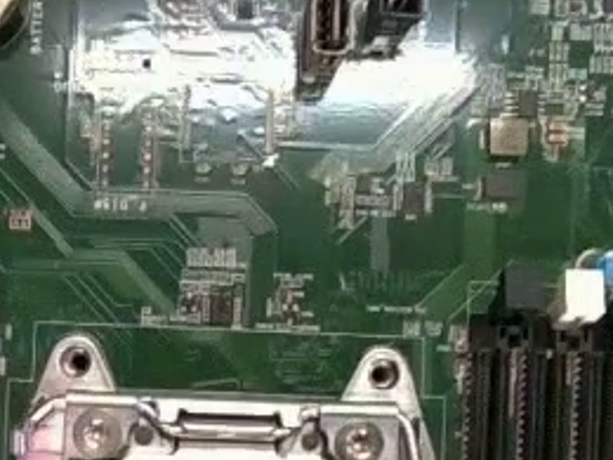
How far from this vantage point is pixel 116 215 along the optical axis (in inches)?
6.69

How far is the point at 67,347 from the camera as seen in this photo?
16.4cm

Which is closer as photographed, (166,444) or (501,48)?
(166,444)

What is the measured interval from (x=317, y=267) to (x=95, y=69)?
55mm

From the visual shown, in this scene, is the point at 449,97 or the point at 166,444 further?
the point at 449,97

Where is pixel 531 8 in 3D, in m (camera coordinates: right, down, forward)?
(0.041, -0.040, 0.186)

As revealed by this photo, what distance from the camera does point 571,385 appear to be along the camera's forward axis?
171mm

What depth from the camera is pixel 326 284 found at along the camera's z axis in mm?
173

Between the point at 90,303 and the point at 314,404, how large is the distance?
0.044 m

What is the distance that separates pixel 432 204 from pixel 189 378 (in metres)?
0.055

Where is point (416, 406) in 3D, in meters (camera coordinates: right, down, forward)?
(0.020, 0.032, 0.170)

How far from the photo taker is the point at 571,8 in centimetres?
18.7

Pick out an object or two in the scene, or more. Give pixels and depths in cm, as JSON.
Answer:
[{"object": "cpu cover", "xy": [213, 430], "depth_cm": 16.1}]

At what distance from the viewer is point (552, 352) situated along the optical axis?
17.0cm

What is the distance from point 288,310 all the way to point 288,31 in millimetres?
51

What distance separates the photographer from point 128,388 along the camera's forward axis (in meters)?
0.164

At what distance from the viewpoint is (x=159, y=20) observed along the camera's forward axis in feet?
0.579

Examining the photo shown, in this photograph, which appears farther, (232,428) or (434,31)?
(434,31)
